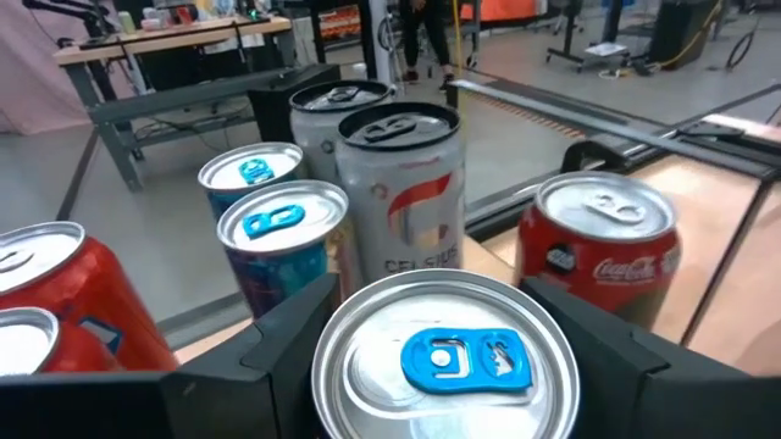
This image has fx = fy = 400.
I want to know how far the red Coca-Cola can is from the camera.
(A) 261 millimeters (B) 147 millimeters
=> (B)
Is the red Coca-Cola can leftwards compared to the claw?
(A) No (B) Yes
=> (A)
